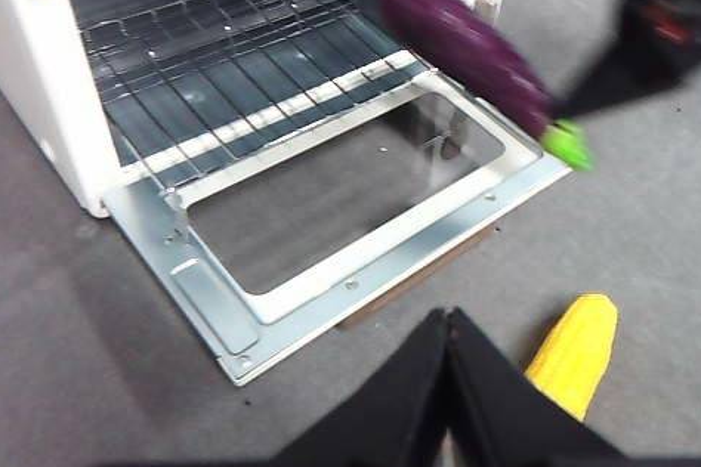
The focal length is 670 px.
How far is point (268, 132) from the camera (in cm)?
49.1
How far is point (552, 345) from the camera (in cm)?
41.6
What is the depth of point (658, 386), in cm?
44.4
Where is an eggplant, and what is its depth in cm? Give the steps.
Position in the image: (465, 56)
Edges: (474, 91), (508, 45)
Apparent size = √((508 − 474)² + (91 − 45)²) = 57 px
Physical size ≈ 3.1 cm
Distance = focal length × physical size ÷ apparent size = 670 × 3.1 ÷ 57 = 36.4 cm
